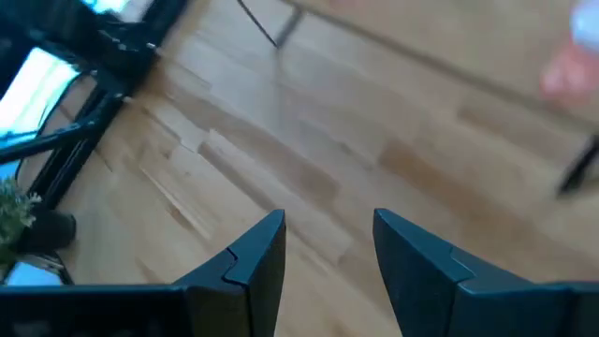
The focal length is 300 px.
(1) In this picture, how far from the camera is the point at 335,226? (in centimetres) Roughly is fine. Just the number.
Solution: 37
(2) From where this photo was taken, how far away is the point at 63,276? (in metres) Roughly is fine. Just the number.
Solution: 0.53
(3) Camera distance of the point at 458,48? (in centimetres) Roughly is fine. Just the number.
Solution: 21
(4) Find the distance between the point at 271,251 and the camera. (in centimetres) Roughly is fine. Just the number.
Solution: 8
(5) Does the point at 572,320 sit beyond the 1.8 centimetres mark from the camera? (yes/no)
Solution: yes
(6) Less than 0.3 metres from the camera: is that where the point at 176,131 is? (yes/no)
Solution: no
